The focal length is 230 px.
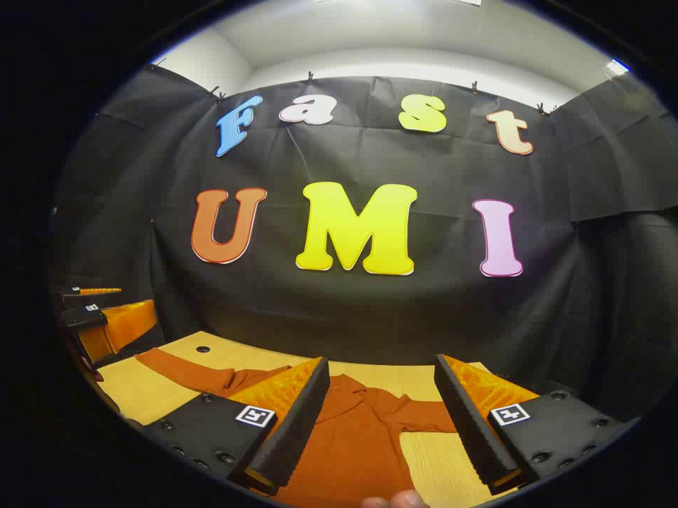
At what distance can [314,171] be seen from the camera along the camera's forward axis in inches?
29.38

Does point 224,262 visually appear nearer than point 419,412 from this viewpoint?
No

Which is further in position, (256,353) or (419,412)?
(256,353)

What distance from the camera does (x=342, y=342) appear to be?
0.703 m

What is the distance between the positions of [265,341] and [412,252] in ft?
2.047

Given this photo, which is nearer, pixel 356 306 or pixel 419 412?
pixel 419 412

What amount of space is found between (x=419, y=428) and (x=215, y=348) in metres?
0.713

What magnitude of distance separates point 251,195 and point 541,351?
134.0 cm

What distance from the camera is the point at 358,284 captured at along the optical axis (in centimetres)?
67.8

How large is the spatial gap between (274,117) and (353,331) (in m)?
0.997

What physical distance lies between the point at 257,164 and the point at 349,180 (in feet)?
1.196

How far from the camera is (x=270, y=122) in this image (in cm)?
76.7

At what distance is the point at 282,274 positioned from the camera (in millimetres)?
706

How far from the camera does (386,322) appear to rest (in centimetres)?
67.4

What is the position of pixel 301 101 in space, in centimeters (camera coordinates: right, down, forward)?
(-21.2, -76.3, 78.8)

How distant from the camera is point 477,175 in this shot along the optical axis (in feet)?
2.262

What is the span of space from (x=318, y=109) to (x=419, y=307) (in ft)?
3.164

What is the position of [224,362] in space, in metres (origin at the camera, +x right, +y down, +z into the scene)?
(-0.393, 0.386, 0.592)

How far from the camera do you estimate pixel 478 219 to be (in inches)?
26.23

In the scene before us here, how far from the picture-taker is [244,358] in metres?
0.647

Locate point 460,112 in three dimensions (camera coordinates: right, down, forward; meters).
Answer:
(0.498, -0.740, 0.719)
